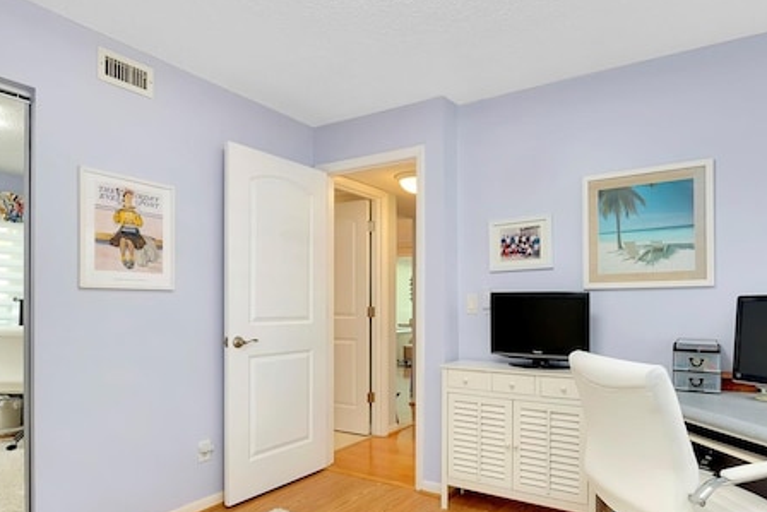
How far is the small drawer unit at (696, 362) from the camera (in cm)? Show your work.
Endpoints: (697, 339), (697, 392)
True size: about 25.2 cm
Size in the image = 392 - 339 = 53 px
Focal length: about 480 px
Distance from the camera = focal length * true size / size in the image = 480 * 25.2 / 53 = 228.2 cm
